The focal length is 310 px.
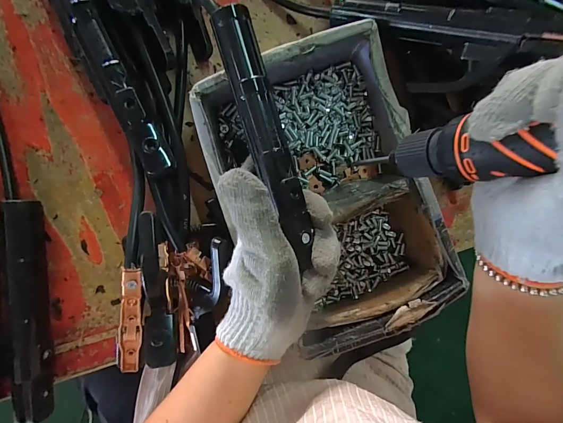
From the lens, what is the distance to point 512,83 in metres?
0.149

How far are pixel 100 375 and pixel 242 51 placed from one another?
1.590 feet

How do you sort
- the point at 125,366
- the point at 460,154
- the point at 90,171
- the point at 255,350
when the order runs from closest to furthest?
1. the point at 460,154
2. the point at 255,350
3. the point at 125,366
4. the point at 90,171

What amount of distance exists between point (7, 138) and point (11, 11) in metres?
0.116

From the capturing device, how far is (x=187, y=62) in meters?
0.304

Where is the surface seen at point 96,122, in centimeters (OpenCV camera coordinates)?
(-17.5, -8.4, 29.7)

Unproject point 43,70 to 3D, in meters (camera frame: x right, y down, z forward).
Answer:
(-0.220, -0.130, 0.291)

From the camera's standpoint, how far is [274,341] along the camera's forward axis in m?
0.221

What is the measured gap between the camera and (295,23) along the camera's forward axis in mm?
321

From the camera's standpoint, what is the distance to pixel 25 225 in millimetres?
273

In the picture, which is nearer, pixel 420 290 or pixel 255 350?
pixel 255 350

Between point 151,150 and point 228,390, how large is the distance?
0.625 ft

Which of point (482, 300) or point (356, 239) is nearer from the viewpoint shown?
point (482, 300)

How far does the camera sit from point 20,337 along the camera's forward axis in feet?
0.899

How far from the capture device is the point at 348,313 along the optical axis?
286mm

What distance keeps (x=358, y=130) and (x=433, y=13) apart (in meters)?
0.112

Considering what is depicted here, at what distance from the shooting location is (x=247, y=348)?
217mm

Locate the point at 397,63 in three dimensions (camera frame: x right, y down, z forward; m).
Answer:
(0.120, -0.154, 0.328)

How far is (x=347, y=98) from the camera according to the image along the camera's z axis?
0.312 metres

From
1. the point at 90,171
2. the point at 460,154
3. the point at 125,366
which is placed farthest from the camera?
the point at 90,171

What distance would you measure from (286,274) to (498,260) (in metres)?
0.131

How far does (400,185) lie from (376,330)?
131 mm
